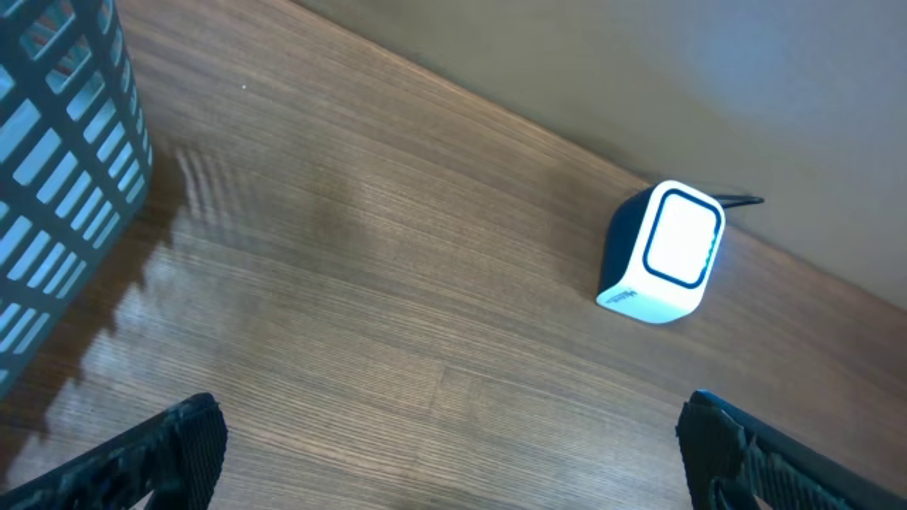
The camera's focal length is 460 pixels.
Question: From the wrist camera's view, which side of the white barcode scanner faces toward the gripper: right or left?
(A) left
(B) right
Answer: (A)

Question: Nudging the white barcode scanner sideways with fingers on its left side in the camera's view: away from the gripper or toward the gripper?
(A) toward the gripper
(B) away from the gripper
Answer: (B)

